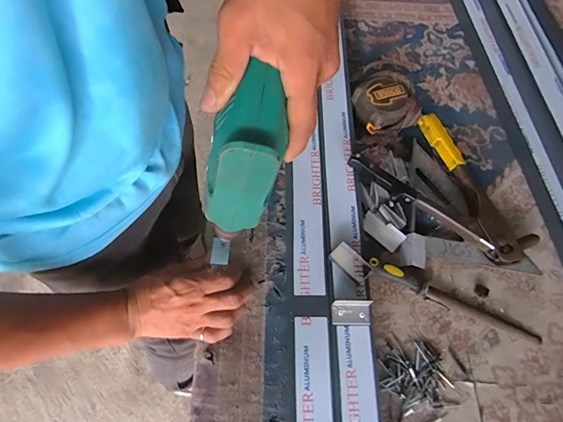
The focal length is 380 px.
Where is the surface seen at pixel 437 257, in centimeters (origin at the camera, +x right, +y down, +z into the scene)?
(20.8, 6.2, 51.2)

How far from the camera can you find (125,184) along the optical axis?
387 millimetres

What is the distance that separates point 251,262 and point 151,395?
0.84m

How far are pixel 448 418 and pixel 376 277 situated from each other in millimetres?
175

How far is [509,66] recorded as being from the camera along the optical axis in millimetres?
615

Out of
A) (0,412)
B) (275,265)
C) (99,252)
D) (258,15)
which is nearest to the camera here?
(258,15)

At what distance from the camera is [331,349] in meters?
0.44

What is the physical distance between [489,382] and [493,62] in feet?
1.62

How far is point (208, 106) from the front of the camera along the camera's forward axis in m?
0.29

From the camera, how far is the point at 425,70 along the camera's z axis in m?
0.65

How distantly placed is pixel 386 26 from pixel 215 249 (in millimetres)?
507

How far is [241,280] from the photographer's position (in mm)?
453

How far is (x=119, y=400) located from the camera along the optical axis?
1.10 meters

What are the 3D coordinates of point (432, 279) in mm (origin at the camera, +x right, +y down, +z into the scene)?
(198, 89, 500)

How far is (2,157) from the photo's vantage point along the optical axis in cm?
27.9

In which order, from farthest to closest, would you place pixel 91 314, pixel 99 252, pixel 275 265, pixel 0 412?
pixel 0 412
pixel 275 265
pixel 99 252
pixel 91 314

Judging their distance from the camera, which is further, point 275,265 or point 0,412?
point 0,412

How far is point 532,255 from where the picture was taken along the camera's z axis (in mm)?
521

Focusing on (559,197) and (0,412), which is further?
(0,412)

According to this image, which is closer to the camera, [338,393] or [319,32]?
[319,32]

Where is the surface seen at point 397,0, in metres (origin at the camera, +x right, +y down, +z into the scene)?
(0.219, -0.398, 0.722)

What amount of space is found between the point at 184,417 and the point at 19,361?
0.87 meters

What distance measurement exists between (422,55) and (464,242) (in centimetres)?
34.6
